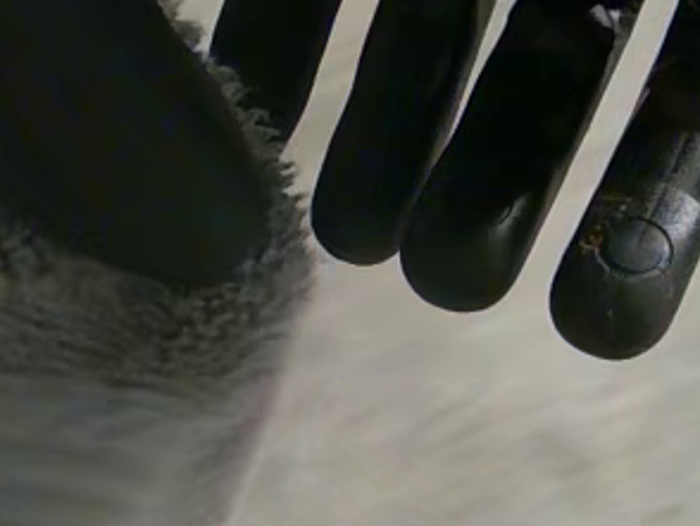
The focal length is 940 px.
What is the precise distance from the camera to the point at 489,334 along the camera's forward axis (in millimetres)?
627

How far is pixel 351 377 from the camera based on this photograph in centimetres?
60.8

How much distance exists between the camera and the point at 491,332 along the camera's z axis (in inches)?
24.72

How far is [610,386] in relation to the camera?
62.6cm

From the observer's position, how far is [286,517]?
0.578m

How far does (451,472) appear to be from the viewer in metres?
0.598

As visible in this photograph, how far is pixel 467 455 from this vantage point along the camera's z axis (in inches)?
23.70
